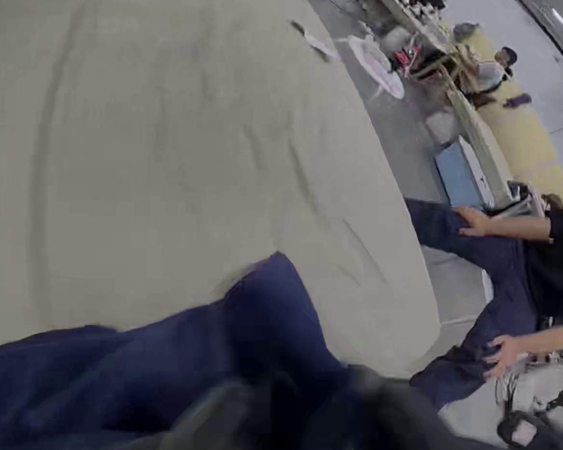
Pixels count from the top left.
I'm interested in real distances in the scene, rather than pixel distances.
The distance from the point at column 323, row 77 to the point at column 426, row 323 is 55.3 centimeters.
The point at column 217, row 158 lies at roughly 31.2 centimeters from the camera.
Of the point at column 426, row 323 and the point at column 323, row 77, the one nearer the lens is the point at column 426, row 323.
